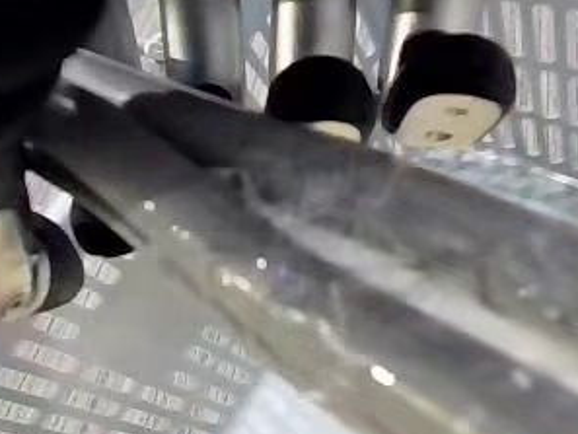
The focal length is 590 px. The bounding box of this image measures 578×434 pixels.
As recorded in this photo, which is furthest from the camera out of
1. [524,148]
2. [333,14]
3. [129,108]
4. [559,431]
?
[524,148]

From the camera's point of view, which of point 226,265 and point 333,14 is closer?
point 226,265

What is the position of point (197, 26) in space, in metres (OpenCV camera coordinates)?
(-0.019, -0.039, 0.118)

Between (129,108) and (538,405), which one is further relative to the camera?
(129,108)

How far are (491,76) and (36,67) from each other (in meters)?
0.085

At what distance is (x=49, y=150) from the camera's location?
9.2 cm

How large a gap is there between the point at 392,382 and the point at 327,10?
79 mm

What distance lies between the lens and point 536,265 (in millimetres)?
72

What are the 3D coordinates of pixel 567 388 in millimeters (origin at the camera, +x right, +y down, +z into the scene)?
(28, 17, 67)

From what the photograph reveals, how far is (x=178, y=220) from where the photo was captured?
81mm

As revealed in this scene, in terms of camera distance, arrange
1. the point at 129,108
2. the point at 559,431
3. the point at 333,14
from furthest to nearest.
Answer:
the point at 333,14 → the point at 129,108 → the point at 559,431

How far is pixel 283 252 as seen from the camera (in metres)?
0.077

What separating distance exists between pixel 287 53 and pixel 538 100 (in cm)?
20.0

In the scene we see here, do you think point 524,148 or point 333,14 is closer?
point 333,14

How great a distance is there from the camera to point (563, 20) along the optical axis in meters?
0.246

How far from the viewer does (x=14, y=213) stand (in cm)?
8.2

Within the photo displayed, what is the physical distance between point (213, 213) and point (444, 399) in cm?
3.6

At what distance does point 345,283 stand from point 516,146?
0.280 m

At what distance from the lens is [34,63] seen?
2.37 inches

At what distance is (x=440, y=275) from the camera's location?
0.243 feet

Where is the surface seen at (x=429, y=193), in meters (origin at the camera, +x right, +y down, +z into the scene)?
(0.017, -0.003, 0.076)

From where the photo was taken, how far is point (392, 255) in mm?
76
